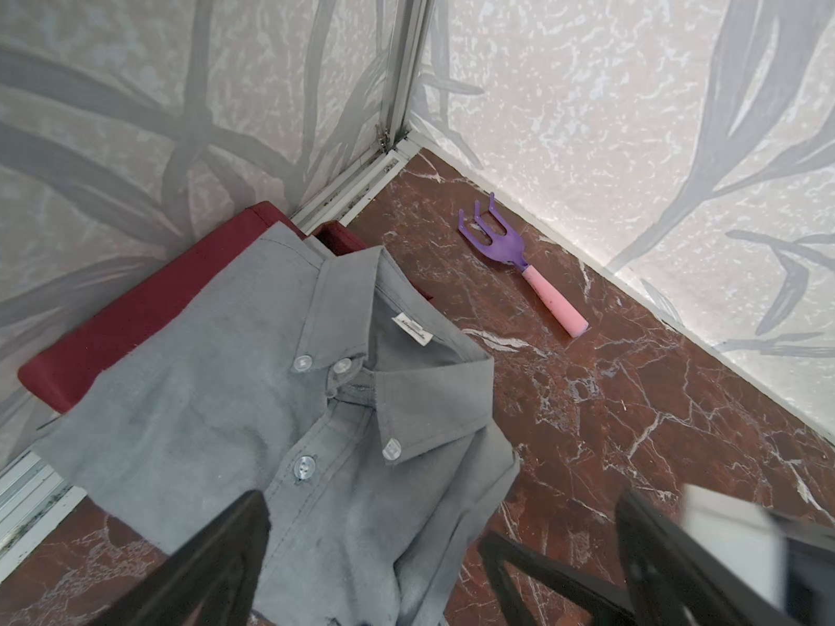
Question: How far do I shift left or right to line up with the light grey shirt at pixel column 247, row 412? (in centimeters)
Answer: left by 11.7 centimeters

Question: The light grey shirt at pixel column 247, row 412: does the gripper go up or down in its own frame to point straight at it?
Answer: down

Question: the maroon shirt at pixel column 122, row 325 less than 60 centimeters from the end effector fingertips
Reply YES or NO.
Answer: YES

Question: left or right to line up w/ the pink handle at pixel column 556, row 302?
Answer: right

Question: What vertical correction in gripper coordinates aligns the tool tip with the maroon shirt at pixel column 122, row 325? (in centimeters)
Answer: down by 5.2 centimeters

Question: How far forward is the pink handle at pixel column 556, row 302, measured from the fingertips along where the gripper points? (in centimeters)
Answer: 33.8 centimeters

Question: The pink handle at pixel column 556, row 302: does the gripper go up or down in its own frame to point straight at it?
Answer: down

